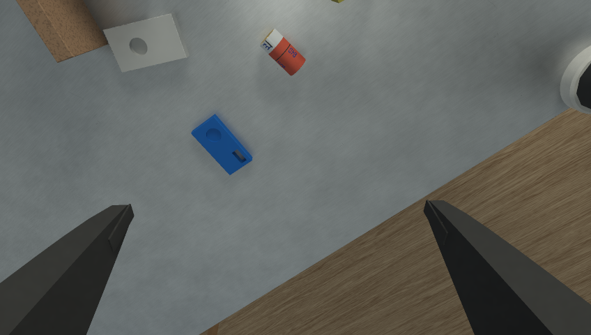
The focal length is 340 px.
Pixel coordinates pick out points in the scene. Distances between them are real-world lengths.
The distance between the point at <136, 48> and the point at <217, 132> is 0.13 m.
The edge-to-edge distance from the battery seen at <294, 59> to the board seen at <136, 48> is 0.09 m.
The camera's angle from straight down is 28 degrees.
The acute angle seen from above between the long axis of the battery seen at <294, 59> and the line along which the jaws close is 43 degrees.
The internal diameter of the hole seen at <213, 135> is 0.02 m.
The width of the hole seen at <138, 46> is 0.02 m.
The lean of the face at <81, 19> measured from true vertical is 0 degrees.
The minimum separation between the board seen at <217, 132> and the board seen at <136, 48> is 0.08 m.
